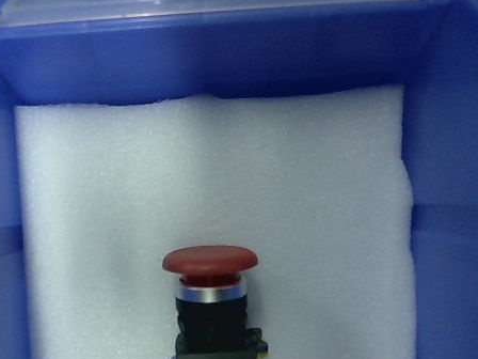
Depth estimate for the red-capped button, please. (Unit: cm)
=> 18.5
Quick question, how long is the red-capped button (cm)?
=> 3.6
